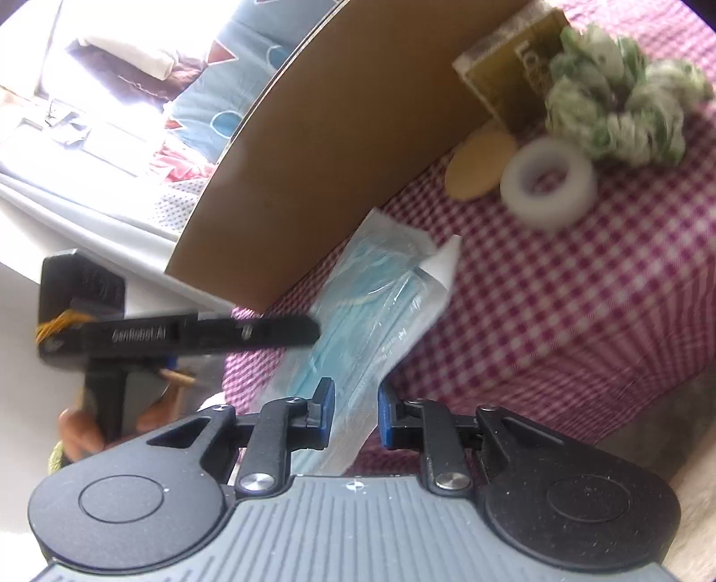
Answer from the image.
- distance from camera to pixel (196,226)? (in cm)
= 25
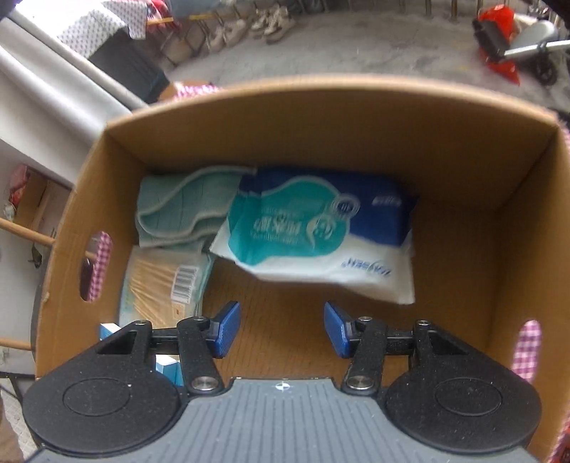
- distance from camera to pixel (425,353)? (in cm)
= 7
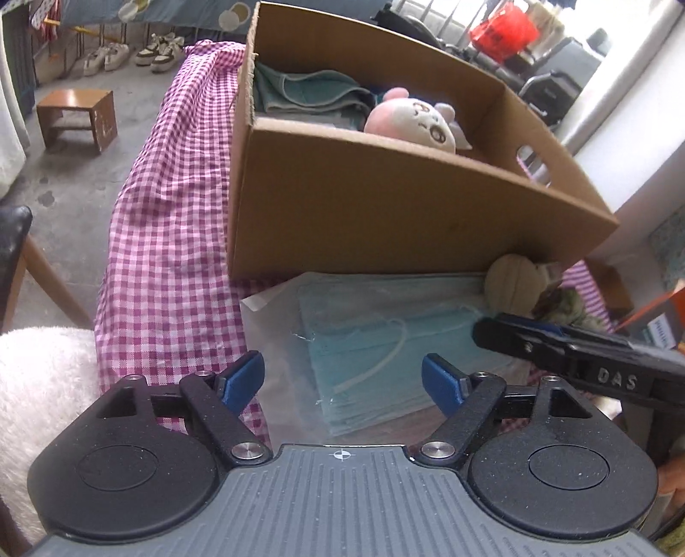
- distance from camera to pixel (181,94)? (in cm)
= 23
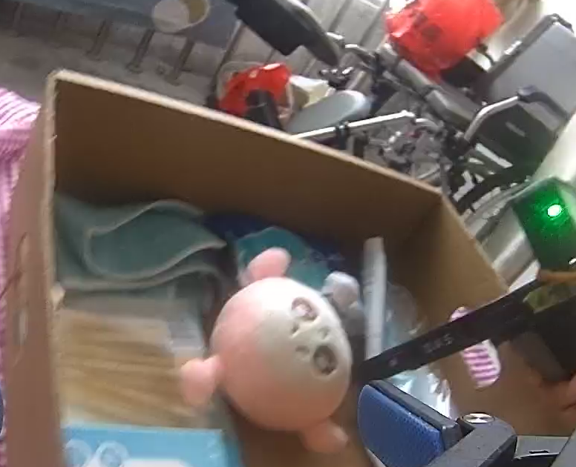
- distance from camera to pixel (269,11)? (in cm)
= 124
